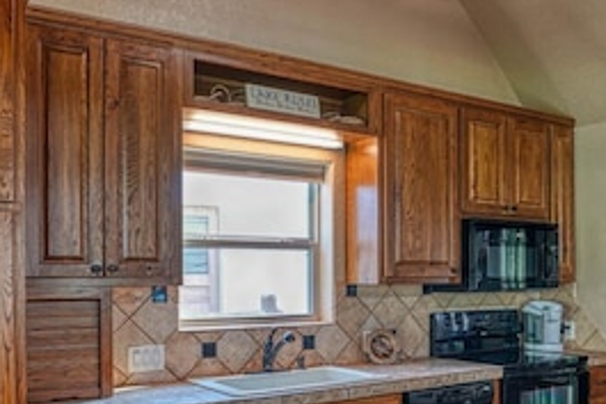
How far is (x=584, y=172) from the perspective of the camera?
4482 mm

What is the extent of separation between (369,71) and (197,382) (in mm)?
1967

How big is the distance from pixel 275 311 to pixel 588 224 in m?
2.21

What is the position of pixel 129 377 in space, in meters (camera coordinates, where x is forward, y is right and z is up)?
(3.15, -0.77, -0.80)

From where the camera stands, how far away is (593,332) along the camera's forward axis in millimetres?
4367

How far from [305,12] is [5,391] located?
2.39 metres

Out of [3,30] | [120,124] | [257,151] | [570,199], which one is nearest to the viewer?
[3,30]

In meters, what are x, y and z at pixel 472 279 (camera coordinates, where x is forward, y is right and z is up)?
(3.90, 0.98, -0.45)

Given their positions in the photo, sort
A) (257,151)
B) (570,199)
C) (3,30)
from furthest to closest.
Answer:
(570,199) > (257,151) > (3,30)

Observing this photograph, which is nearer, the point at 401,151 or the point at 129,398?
the point at 129,398

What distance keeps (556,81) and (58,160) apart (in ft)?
9.89

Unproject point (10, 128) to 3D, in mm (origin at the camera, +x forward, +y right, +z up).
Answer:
(2509, -973, 231)

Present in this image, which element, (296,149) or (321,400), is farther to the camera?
(296,149)

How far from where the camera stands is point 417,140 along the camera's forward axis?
3792mm

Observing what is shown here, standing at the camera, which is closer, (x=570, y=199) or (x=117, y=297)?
(x=117, y=297)

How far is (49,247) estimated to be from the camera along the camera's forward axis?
2807 mm

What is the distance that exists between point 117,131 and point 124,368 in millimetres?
1047

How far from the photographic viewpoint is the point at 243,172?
3653 millimetres

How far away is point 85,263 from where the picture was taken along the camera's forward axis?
287cm

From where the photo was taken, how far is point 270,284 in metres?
3.72

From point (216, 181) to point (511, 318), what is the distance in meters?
2.13

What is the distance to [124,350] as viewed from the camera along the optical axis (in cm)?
316

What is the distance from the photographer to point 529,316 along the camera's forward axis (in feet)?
14.5
